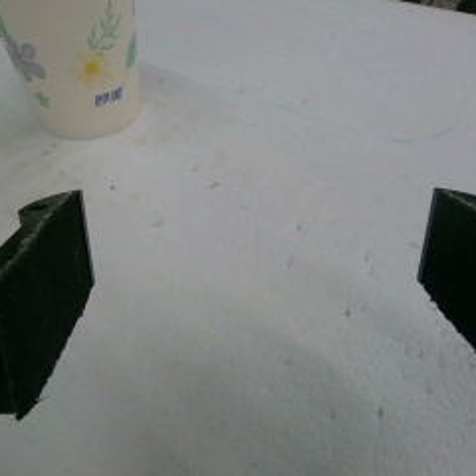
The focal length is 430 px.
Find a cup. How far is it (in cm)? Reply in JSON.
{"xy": [68, 36], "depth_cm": 17.6}
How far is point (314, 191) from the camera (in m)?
0.19
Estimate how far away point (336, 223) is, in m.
0.17
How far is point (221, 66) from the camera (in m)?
0.27
